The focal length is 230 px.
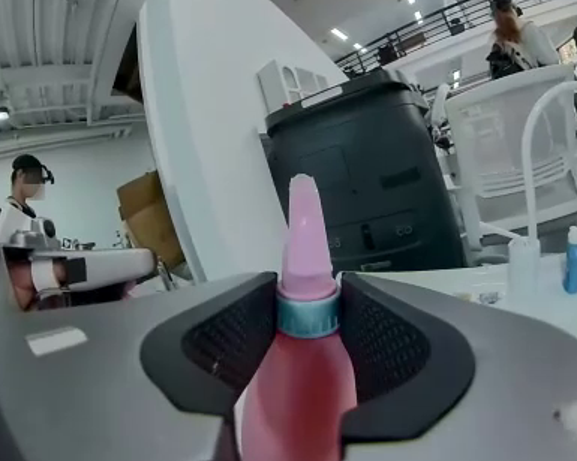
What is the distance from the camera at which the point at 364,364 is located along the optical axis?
0.097 metres

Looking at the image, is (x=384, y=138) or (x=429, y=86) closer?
(x=384, y=138)

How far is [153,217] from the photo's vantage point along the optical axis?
5.017 ft

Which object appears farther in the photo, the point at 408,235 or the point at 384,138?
the point at 408,235

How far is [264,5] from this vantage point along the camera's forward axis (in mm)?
1867

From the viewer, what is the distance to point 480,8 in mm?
2167

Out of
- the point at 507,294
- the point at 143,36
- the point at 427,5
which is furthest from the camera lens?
the point at 427,5

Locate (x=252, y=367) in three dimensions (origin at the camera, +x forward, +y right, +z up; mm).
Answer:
(102, -17, -63)

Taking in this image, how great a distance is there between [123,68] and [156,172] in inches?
61.05

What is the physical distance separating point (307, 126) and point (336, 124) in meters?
0.096

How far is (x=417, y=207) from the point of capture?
2.019ft

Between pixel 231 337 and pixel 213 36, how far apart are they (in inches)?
33.17

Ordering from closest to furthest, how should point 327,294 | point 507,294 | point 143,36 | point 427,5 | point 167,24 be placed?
point 327,294 → point 507,294 → point 167,24 → point 143,36 → point 427,5

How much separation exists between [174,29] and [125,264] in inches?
26.93

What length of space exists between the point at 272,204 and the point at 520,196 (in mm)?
849

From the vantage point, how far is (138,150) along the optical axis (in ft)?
11.552

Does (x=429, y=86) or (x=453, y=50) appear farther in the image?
(x=429, y=86)

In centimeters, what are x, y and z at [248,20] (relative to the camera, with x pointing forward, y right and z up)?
(170.0, -50.0, 213.5)

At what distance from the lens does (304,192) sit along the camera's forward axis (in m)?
0.123

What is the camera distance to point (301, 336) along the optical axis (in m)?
0.113

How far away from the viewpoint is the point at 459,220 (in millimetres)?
655

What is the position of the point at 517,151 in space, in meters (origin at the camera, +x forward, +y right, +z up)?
(0.480, 0.727, 0.199)

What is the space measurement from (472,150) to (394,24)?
18.832 ft
